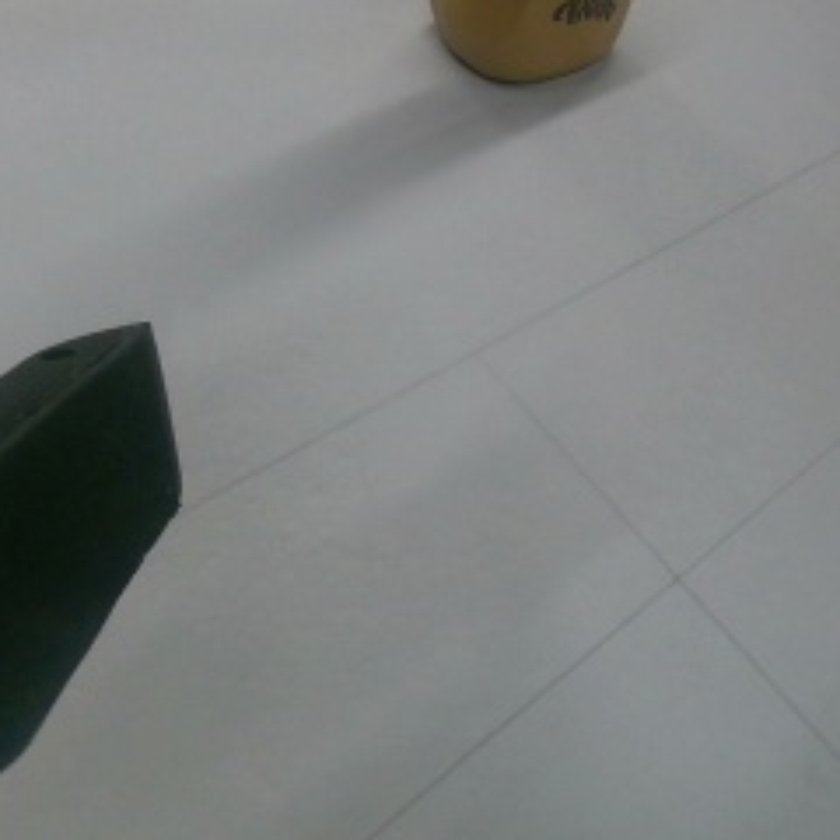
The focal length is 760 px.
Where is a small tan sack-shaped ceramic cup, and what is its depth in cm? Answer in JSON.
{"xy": [523, 40], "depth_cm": 29.8}
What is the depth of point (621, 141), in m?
0.31
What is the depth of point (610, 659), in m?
0.20
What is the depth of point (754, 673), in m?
0.20
